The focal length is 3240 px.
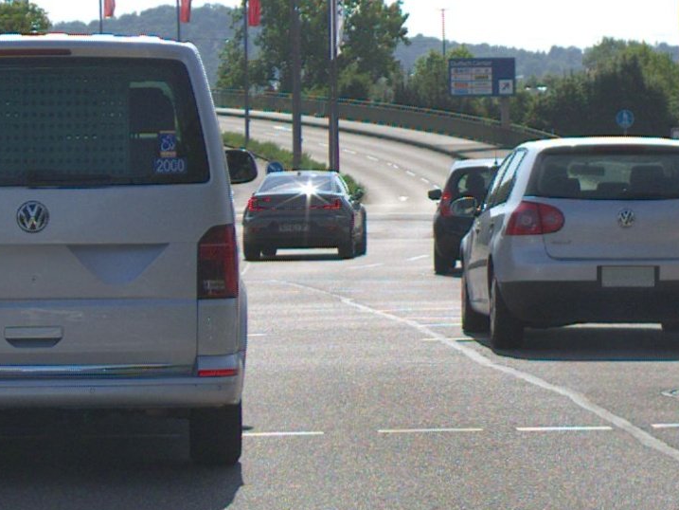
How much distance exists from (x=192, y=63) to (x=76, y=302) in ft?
3.69

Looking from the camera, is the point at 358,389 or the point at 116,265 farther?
the point at 358,389

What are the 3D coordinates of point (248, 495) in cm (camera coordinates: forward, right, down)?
(1375, -38, 101)

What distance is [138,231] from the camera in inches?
531

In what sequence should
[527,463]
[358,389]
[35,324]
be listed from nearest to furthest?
[35,324], [527,463], [358,389]

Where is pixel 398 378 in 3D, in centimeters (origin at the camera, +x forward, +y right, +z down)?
(2002, 36, 75)

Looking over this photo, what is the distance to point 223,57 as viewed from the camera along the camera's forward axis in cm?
1378

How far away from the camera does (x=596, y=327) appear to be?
851 inches

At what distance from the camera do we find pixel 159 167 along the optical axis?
44.5 feet

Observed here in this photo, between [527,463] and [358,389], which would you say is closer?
[527,463]

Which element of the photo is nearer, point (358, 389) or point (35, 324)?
point (35, 324)

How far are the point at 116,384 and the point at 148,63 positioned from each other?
134 centimetres

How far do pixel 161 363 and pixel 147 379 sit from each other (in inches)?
3.6

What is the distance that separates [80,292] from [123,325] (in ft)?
0.74

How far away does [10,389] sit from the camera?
1346 cm

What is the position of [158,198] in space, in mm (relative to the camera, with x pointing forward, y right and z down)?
(13501, -752, -232)

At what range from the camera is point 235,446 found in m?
14.1

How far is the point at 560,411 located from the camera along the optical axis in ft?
57.7

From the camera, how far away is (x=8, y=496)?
13699 mm

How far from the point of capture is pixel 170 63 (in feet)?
44.8

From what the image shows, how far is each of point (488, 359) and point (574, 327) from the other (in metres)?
0.64

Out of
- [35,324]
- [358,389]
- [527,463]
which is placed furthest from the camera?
[358,389]

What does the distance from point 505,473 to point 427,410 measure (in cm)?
299
